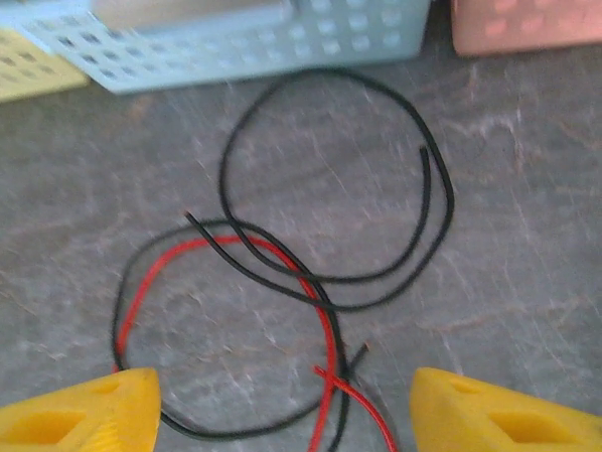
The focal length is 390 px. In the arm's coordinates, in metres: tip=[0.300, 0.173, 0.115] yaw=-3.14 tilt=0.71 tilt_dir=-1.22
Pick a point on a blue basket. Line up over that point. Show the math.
Blue basket: pixel (298, 34)
Spot straight below the gripper: (344, 353)
Error right in the picture ≈ -0.013 m
Error up in the picture ≈ 0.149 m
Picture right, in the arm's axes = (cos(yaw), sin(yaw)) = (cos(-3.14), sin(-3.14)) = (-1.000, -0.002)
Picture up, in the arm's axes = (-sin(yaw), cos(yaw)) = (0.002, -1.000)
Move = error right * picture right + error up * picture up = -0.013 * (-1.000, -0.002) + 0.149 * (0.002, -1.000) = (0.013, -0.149) m
Goal = tip + move = (0.300, 0.173) + (0.013, -0.149) = (0.313, 0.024) m
Length of the move = sqrt(0.013^2 + (-0.149)^2) = 0.150 m
Already lined up (within 0.02 m)? 0.150 >= 0.02, so no
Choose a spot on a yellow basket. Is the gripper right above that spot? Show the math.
Yellow basket: pixel (1, 65)
Spot straight below the gripper: (344, 353)
Error right in the picture ≈ -0.199 m
Error up in the picture ≈ 0.166 m
Picture right, in the arm's axes = (cos(yaw), sin(yaw)) = (cos(-3.14), sin(-3.14)) = (-1.000, -0.002)
Picture up, in the arm's axes = (-sin(yaw), cos(yaw)) = (0.002, -1.000)
Move = error right * picture right + error up * picture up = -0.199 * (-1.000, -0.002) + 0.166 * (0.002, -1.000) = (0.199, -0.166) m
Goal = tip + move = (0.300, 0.173) + (0.199, -0.166) = (0.499, 0.007) m
Length of the move = sqrt(0.199^2 + (-0.166)^2) = 0.259 m
Lined up (within 0.02 m)? 0.259 >= 0.02, so no
